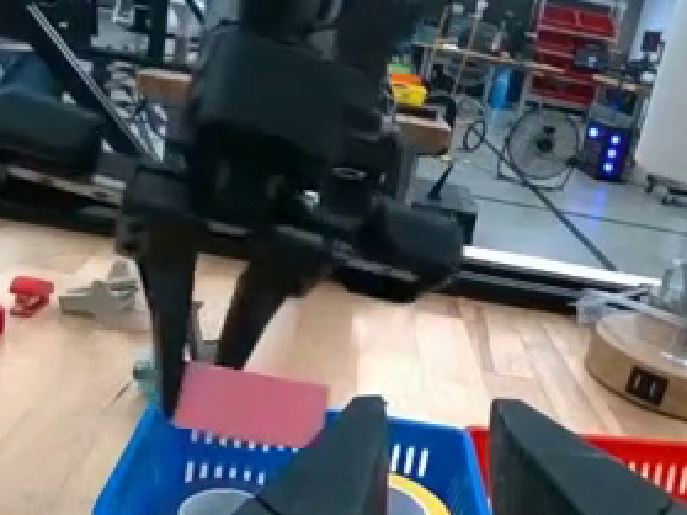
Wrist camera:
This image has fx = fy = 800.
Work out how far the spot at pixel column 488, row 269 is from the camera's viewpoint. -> 80.8 cm
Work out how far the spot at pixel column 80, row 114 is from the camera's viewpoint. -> 29.1 cm
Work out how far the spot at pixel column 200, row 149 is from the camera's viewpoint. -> 28.8 cm
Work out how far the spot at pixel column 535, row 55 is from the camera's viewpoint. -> 427.8 cm
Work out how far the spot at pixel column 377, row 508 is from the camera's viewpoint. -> 8.2 cm
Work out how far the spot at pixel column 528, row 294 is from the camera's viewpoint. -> 77.1 cm
